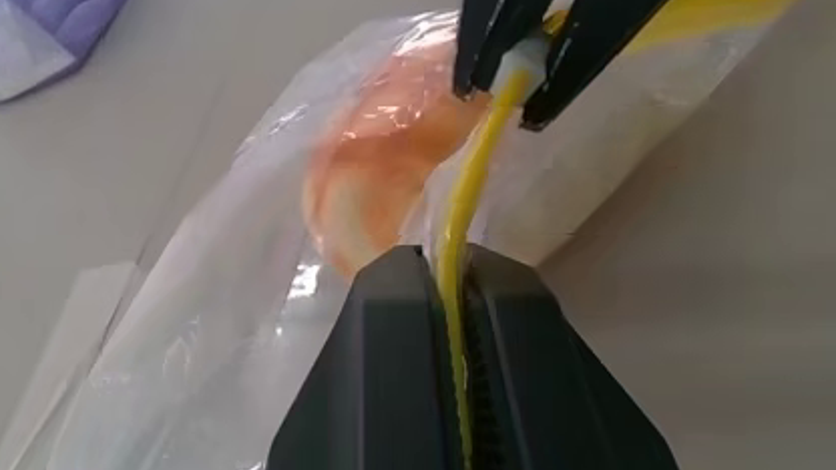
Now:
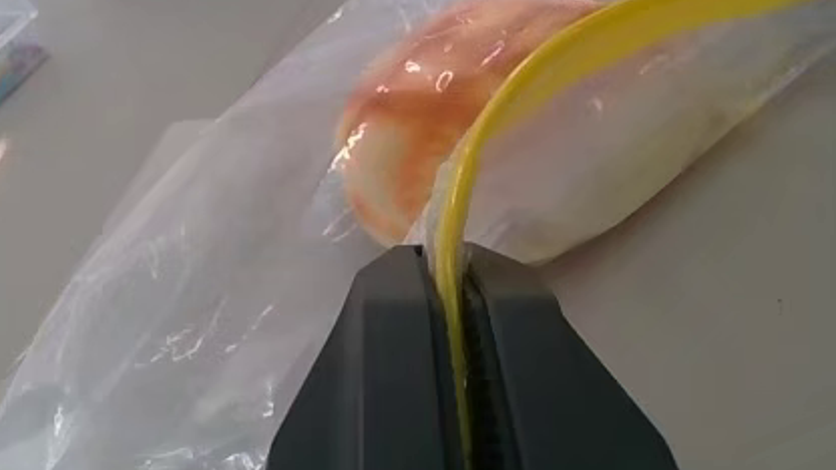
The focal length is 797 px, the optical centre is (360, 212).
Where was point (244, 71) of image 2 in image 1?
[145, 209]
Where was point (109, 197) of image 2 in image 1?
[24, 366]
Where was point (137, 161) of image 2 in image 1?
[49, 321]
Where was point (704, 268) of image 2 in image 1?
hidden
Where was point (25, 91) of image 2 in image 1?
out of view
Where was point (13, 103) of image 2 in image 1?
out of view
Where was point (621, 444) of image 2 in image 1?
on the gripper
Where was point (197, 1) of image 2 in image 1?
[93, 133]
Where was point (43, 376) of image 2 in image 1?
out of view
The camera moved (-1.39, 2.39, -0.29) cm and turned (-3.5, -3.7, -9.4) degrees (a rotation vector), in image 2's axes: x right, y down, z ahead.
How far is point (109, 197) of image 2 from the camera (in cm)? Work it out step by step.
Same point in image 1: (24, 366)
Lens distortion: small
Without the rotation = (24, 366) rotated by (3.5, 3.7, 9.4) degrees = (69, 262)
Parallax in y = 262 - 197 = 65 px
Pixels from centre = 262 - 212 = 50 px
Depth = (focal length × move down - pixels from centre × move ahead) / parallax = (797 × 2.39 - 50 × (-0.29)) / 65 = (1904.83 - (-14.5)) / 65 = 1919.33 / 65 = 29.5 cm
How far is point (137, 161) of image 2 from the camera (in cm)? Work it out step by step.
Same point in image 1: (49, 321)
Lens distortion: small
Without the rotation = (49, 321) rotated by (3.5, 3.7, 9.4) degrees = (99, 223)
Parallax in y = 223 - 161 = 62 px
Pixels from centre = 223 - 212 = 11 px
Depth = (focal length × move down - pixels from centre × move ahead) / parallax = (797 × 2.39 - 11 × (-0.29)) / 62 = (1904.83 - (-3.19)) / 62 = 1908.02 / 62 = 30.8 cm
